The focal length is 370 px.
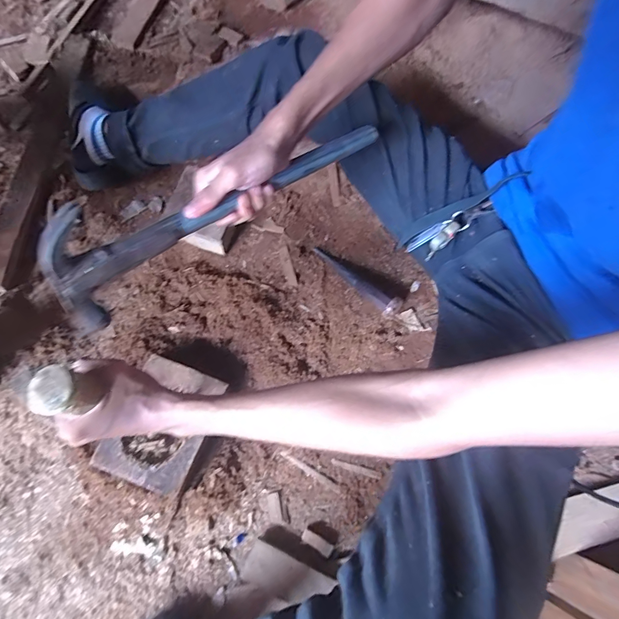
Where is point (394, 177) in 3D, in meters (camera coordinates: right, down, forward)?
(0.124, -0.193, 0.534)

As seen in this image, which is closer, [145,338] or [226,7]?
[145,338]

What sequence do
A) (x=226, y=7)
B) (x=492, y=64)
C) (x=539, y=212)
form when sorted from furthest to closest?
(x=226, y=7), (x=492, y=64), (x=539, y=212)

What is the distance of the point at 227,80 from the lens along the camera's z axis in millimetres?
611

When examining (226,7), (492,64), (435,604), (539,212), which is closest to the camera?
(435,604)

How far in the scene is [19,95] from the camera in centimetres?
85.8

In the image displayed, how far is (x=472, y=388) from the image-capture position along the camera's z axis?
0.25 m

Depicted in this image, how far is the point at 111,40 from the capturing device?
0.91 meters

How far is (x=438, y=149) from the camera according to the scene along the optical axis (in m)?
0.52

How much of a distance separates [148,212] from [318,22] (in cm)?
63.7

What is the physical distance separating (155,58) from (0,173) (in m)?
0.44

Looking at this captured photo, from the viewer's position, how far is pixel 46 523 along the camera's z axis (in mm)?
569

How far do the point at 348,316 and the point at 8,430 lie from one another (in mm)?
588

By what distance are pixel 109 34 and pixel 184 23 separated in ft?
0.61

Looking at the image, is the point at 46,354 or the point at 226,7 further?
the point at 226,7

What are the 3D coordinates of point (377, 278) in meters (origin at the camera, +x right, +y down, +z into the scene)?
(0.130, -0.059, 0.694)

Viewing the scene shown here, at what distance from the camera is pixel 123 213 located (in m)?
0.73

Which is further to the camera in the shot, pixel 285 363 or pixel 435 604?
pixel 285 363

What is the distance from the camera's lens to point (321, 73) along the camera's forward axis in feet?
1.20

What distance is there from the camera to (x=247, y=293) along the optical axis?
0.69 metres

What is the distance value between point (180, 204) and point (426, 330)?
50.4 centimetres

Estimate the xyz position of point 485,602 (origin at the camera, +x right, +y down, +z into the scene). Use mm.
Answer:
(113, 188, 235)

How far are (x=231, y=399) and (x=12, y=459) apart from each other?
19.38 inches
